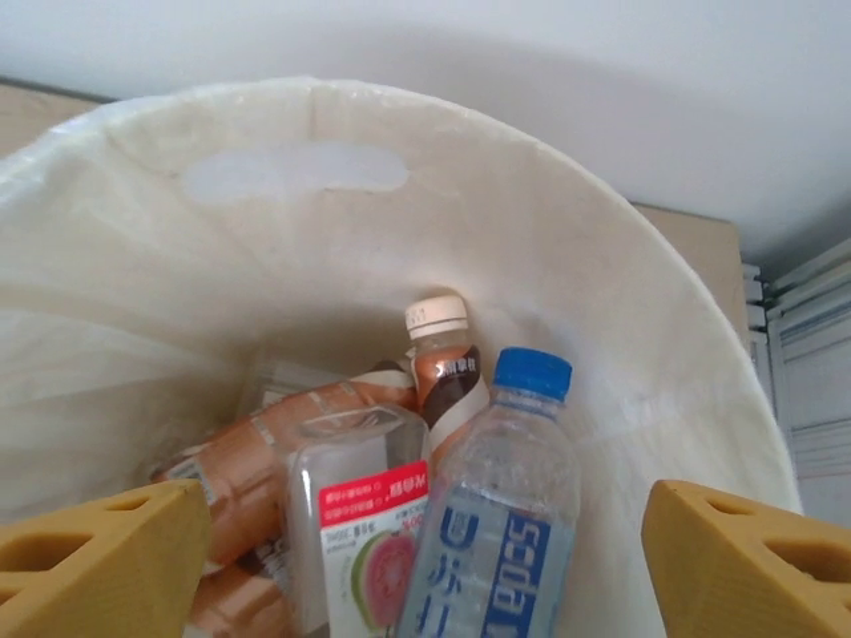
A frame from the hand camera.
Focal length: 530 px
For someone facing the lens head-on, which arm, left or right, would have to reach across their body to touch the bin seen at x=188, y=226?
Left
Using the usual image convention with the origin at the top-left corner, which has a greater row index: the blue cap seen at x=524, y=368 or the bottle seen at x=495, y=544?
The bottle
